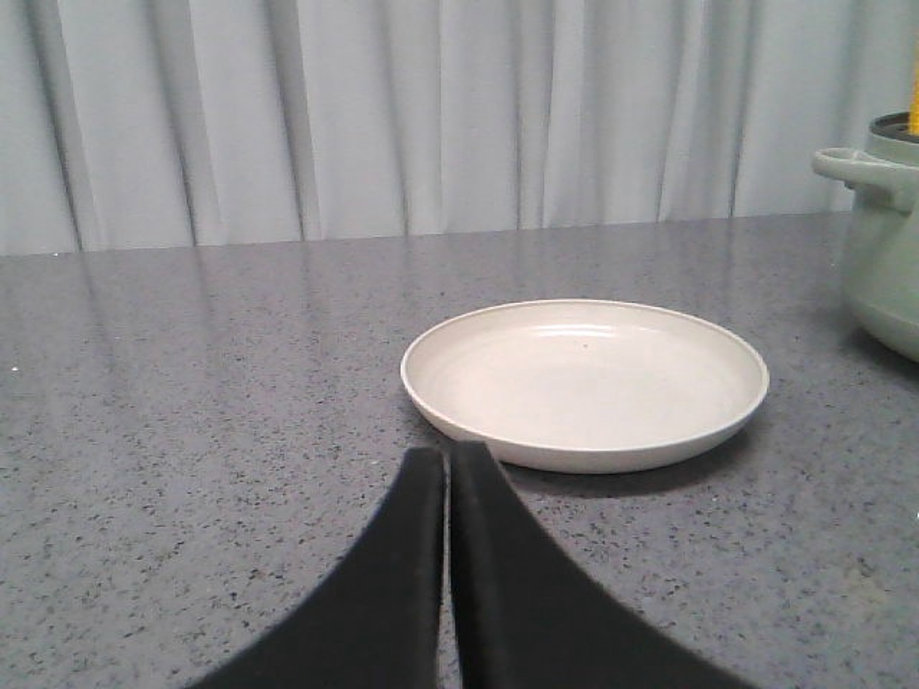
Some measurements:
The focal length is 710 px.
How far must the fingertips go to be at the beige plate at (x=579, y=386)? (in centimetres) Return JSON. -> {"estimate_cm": 30.4}
